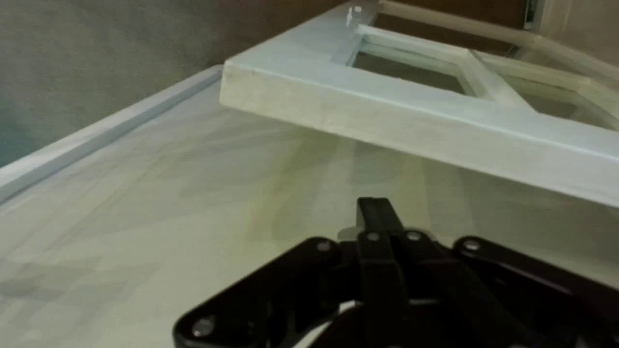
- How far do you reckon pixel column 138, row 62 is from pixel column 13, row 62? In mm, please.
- 529 mm
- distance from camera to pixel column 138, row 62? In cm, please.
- 126.5 cm
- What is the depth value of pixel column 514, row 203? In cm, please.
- 38.5 cm
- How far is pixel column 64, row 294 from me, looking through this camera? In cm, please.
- 32.6 cm
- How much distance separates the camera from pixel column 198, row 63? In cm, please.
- 122.4 cm
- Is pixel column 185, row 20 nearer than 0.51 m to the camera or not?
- No
